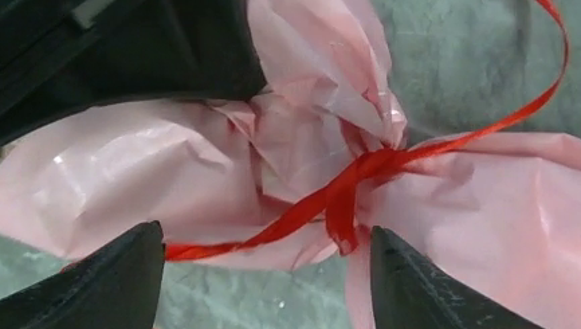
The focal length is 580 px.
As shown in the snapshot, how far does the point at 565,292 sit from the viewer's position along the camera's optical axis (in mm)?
178

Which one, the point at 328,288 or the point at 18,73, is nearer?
the point at 18,73

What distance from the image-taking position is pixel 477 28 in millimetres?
222

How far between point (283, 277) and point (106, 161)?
8.8 cm

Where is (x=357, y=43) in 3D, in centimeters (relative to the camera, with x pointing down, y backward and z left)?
(-4.1, -20.0, -2.3)

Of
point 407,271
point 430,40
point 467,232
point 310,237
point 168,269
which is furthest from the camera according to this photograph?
point 168,269

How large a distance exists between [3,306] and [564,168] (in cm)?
16.0

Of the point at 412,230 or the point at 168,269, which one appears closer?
the point at 412,230

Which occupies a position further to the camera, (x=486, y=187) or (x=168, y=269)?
(x=168, y=269)

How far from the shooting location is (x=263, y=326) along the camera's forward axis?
24.8 centimetres

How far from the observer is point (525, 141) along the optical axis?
7.40 inches

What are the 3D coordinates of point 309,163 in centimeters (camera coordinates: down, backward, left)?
(0.0, -20.4, -0.7)

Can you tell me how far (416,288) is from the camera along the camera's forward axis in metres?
0.099

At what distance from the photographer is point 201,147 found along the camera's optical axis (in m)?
0.210

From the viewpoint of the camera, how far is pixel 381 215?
0.183 metres

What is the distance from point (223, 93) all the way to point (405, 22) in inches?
3.04

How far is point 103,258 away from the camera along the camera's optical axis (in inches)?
4.49

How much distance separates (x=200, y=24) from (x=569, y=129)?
0.139m

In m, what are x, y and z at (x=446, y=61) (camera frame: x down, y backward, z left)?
(-0.040, -0.225, -0.060)

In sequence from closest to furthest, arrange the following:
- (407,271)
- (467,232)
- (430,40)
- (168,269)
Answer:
(407,271), (467,232), (430,40), (168,269)

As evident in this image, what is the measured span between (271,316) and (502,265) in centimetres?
11.1

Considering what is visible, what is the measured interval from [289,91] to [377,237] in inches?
3.74

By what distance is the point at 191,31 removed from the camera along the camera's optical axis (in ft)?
0.639
